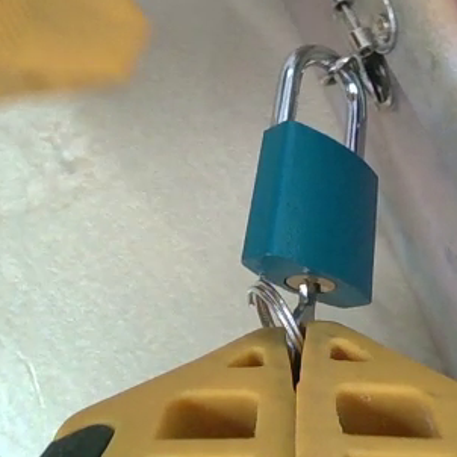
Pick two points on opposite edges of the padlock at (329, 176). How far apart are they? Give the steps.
Physical size ≈ 1.9 cm
Edge pixels: (258, 172), (377, 179)
Apparent size = √((377 - 258)² + (179 - 172)²) = 119 px
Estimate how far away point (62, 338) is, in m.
0.150
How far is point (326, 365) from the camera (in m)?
0.078
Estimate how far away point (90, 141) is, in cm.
17.4
